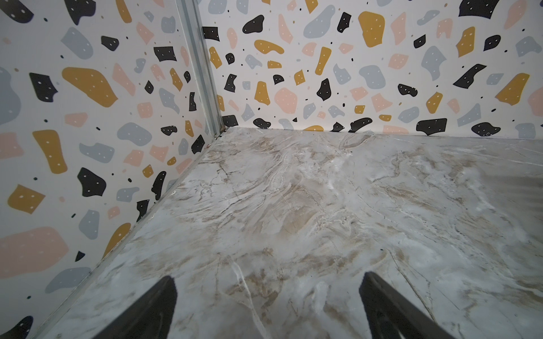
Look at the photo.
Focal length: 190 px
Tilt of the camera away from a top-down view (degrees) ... 55 degrees
